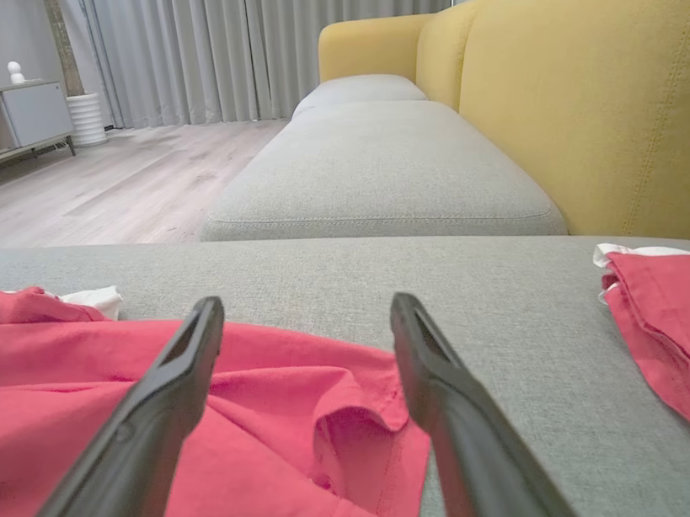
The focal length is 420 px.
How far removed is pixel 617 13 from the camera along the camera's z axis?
55.7 cm

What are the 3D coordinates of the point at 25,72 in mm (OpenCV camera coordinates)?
(-2214, -1302, 2672)

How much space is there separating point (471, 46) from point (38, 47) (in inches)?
121.78

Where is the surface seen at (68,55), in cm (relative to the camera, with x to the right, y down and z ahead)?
(-200.7, -149.0, 284.6)

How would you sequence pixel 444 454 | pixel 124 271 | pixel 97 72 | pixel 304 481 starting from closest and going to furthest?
pixel 444 454 < pixel 304 481 < pixel 124 271 < pixel 97 72

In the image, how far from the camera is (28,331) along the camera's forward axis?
0.717ft

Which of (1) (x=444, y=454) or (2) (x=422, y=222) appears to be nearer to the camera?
(1) (x=444, y=454)

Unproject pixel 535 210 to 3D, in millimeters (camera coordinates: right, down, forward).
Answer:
(262, -65, 605)

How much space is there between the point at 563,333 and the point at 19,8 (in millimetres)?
3773

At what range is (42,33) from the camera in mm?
2821

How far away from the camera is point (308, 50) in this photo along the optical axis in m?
3.39

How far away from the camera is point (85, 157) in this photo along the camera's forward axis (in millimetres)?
2686

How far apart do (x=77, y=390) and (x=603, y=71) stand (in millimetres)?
684

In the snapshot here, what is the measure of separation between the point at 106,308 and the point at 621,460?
303 millimetres

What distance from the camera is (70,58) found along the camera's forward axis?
285.9 centimetres

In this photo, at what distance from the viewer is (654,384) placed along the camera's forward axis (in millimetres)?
233

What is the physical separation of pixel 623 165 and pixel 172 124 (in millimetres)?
3832

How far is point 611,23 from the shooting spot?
1.860ft

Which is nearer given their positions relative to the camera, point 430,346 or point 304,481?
point 430,346

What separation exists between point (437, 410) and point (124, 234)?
1598 millimetres

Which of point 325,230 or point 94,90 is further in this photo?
point 94,90

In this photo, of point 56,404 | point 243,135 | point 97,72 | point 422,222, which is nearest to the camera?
point 56,404

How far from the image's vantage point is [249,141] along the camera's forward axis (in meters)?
2.84
